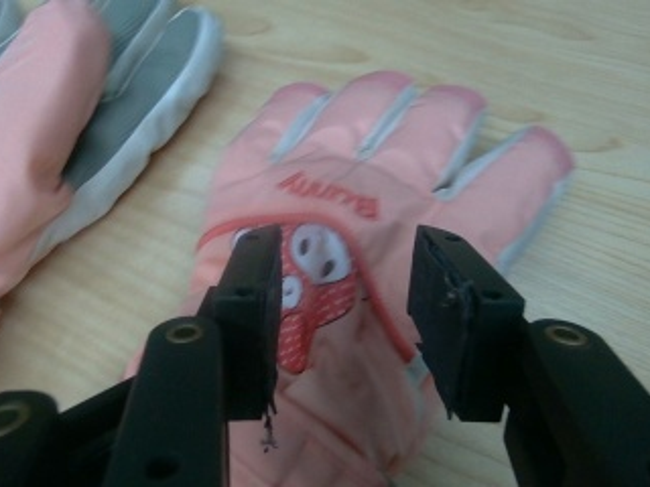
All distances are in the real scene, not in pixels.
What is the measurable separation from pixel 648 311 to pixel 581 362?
13.4 centimetres

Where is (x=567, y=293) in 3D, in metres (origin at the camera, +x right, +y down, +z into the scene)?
(0.091, 0.019, 0.169)

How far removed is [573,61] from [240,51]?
15.9cm

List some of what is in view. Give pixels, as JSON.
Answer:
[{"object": "pink glove", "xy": [382, 222]}]

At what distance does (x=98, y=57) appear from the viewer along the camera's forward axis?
0.488 ft

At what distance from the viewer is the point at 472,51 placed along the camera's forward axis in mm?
214

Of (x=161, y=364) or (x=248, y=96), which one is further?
(x=248, y=96)

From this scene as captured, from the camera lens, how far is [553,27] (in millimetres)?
223

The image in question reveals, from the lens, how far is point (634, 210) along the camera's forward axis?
0.18 metres

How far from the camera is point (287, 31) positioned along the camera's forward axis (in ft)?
0.70

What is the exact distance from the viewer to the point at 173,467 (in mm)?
47

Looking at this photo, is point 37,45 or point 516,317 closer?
point 516,317

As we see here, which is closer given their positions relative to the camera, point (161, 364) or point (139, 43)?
point (161, 364)

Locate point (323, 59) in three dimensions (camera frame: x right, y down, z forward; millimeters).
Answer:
(-1, -86, 207)

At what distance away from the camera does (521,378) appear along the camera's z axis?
0.07 meters

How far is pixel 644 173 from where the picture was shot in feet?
0.63

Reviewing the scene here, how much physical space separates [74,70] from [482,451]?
0.18 metres

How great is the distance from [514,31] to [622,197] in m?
0.10
